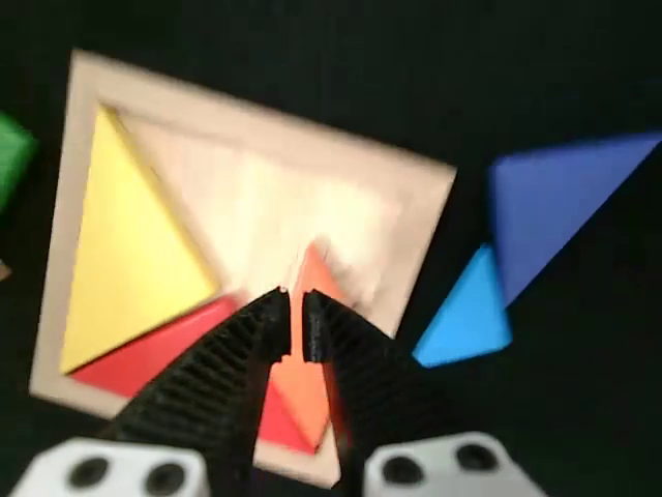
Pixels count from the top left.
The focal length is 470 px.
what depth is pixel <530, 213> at 14.9 cm.
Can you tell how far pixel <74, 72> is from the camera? 15.2 cm.
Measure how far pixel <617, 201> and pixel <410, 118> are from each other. 7.3 cm.
